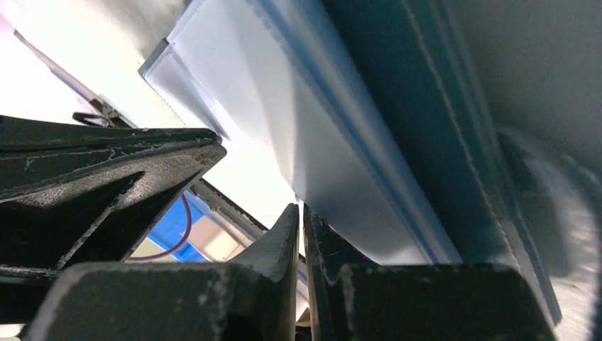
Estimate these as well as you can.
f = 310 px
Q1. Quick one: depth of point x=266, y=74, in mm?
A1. 72 mm

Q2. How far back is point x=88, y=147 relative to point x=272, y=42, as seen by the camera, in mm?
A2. 54 mm

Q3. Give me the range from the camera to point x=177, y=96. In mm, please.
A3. 143 mm

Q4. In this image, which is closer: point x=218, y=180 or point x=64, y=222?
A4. point x=64, y=222

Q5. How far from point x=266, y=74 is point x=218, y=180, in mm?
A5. 193 mm

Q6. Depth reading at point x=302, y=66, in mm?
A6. 62 mm

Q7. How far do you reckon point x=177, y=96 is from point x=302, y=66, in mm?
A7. 102 mm

